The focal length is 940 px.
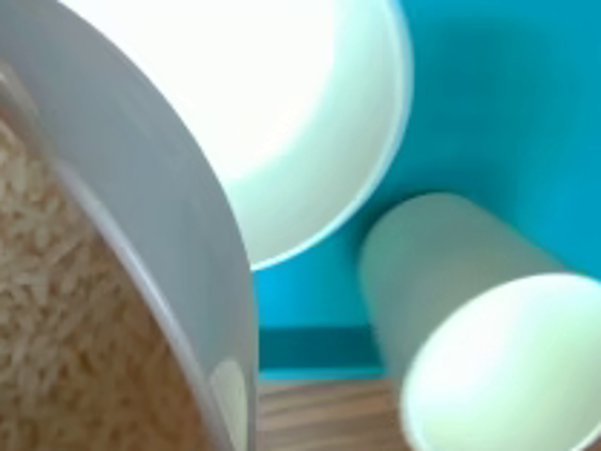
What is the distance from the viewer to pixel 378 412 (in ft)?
1.33

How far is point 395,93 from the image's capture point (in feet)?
0.94

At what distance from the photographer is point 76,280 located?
127mm

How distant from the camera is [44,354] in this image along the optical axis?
0.13 meters

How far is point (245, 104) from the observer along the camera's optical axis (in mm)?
317

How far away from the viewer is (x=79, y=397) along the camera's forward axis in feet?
0.44

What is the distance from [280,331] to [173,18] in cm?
13.6

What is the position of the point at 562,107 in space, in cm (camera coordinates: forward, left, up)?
(35.7, -9.8, 4.5)

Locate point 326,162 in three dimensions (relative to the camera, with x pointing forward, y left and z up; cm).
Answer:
(30.8, -0.8, 2.1)

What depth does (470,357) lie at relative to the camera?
290mm

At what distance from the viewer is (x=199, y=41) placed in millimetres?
300

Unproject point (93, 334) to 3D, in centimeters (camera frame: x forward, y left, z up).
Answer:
(12.9, 2.9, -1.5)

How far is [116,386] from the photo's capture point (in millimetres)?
130
